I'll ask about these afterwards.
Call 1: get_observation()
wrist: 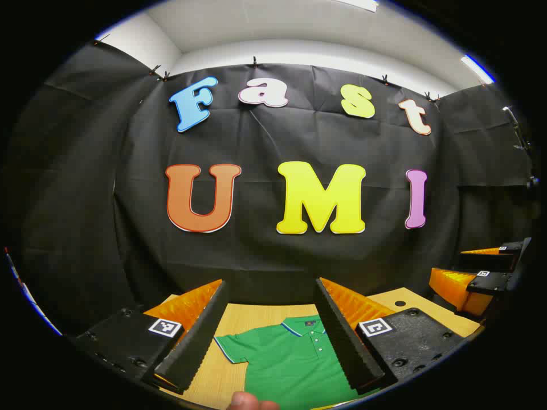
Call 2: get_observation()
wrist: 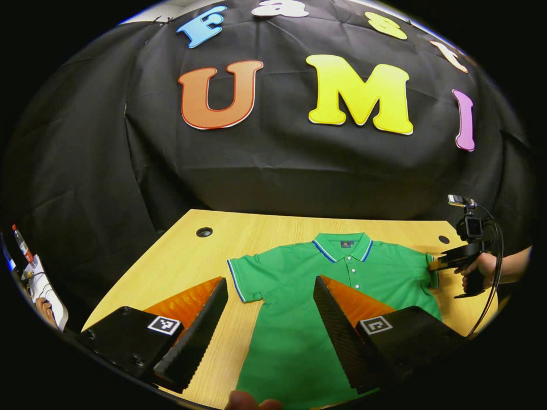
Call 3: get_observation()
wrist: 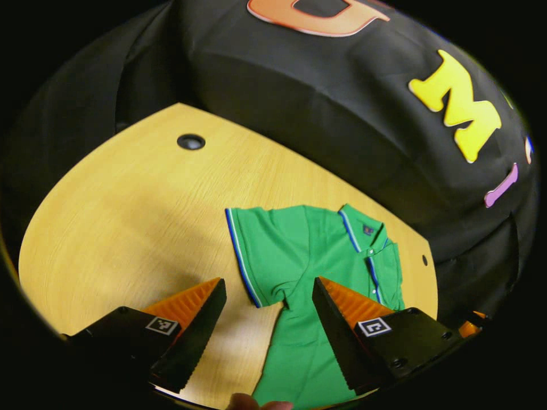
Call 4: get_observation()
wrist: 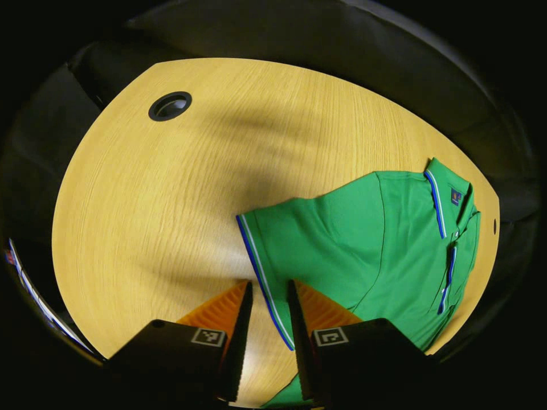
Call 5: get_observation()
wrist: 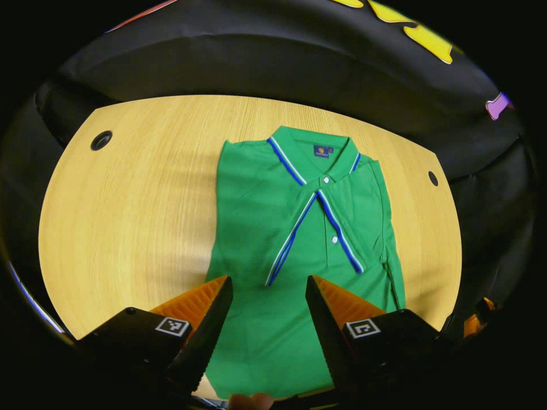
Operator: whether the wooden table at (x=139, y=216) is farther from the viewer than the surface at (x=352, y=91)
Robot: No
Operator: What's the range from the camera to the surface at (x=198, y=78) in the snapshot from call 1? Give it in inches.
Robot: 26.1 in
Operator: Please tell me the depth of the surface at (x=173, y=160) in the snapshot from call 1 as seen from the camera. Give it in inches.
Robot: 24.4 in
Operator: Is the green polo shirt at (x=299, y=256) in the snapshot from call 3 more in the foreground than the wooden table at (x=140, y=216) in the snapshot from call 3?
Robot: No
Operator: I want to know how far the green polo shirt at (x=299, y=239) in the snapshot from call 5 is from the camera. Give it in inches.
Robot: 9.5 in
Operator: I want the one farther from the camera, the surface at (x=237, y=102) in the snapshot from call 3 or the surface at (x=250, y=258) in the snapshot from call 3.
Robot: The surface at (x=237, y=102) in the snapshot from call 3
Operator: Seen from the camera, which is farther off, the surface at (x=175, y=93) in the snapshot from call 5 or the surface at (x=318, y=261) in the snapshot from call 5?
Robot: The surface at (x=175, y=93) in the snapshot from call 5
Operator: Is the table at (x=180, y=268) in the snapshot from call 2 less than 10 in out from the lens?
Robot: No
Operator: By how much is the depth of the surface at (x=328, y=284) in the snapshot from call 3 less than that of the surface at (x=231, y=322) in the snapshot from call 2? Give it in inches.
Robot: 5.0 in
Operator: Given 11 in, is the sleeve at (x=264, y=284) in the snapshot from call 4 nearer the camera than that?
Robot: Yes
